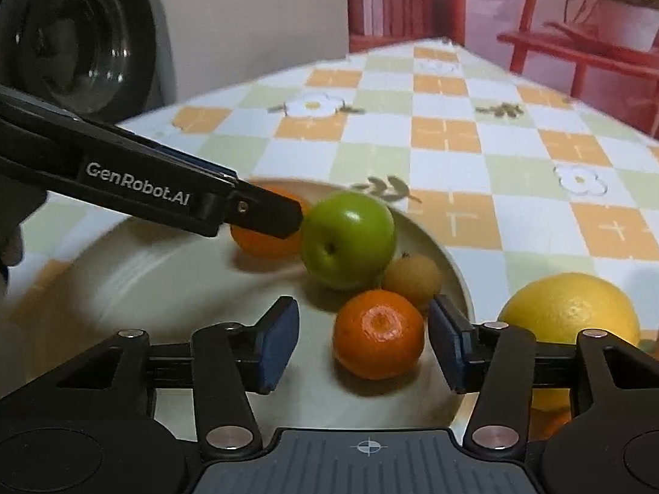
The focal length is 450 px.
Measured across, the green apple seen at (348,236) comes to 4 cm.
Taking depth into account, the green apple seen at (348,236) and the mandarin seen at (379,332) are 5 cm apart.
